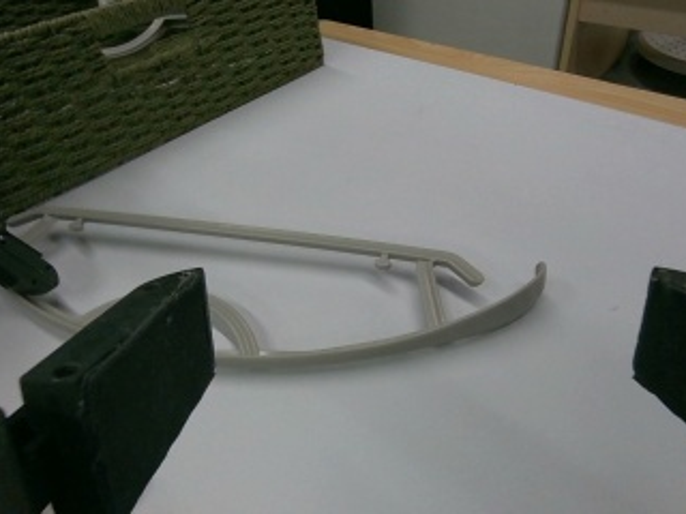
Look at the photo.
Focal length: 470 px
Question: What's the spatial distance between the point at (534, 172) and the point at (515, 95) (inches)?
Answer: 5.2 in

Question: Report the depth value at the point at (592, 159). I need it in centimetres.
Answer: 34.9 cm

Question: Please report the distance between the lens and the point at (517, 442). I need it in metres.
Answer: 0.207 m

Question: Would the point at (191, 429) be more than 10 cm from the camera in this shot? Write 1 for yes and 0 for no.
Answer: 1

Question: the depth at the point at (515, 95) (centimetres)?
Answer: 44.0 cm

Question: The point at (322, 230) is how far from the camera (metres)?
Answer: 0.337 m

